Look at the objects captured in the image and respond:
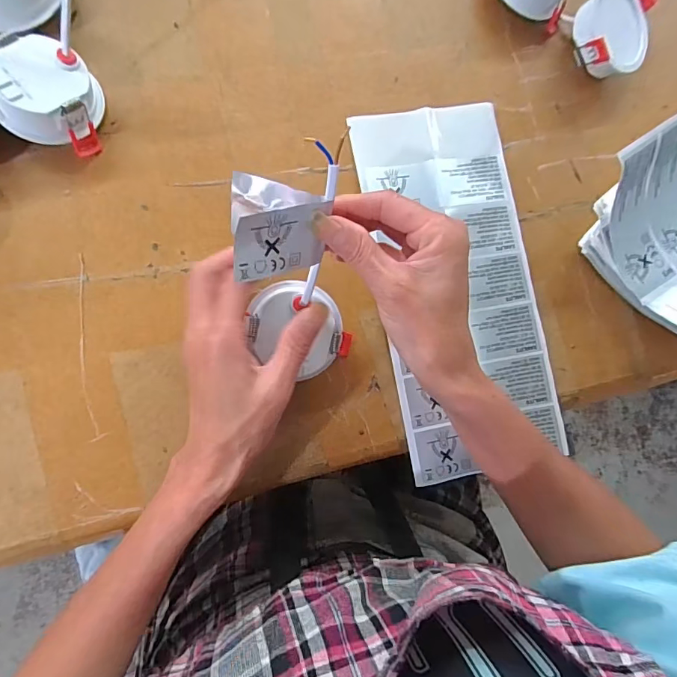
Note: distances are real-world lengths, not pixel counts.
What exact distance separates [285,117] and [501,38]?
0.205 meters

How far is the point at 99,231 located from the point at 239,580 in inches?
11.04

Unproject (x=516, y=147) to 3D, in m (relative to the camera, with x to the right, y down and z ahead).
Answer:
(0.149, -0.160, 0.393)

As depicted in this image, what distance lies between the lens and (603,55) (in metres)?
0.378

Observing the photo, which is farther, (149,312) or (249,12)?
(249,12)

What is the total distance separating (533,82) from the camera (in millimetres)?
405

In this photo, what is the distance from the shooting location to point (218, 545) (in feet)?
1.238

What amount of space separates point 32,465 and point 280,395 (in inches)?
7.44

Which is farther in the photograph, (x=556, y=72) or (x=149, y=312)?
(x=556, y=72)

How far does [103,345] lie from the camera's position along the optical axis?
315 millimetres

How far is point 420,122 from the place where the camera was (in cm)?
36.9

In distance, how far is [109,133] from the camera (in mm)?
329

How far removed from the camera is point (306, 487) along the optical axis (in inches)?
16.93

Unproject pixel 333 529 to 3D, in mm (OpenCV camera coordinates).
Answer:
(-5, 164, 378)

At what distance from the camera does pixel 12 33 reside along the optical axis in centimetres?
29.8

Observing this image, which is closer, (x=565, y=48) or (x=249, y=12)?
(x=249, y=12)

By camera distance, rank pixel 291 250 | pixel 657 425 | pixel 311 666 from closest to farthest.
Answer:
pixel 311 666, pixel 291 250, pixel 657 425

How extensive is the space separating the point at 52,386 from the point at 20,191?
0.467ft

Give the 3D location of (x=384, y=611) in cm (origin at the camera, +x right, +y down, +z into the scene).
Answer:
(2.5, 14.8, 23.8)

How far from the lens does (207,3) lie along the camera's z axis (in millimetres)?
355

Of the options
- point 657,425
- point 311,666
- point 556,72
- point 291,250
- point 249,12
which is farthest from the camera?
point 657,425

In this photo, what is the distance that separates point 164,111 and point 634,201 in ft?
1.206

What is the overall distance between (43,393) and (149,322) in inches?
3.38
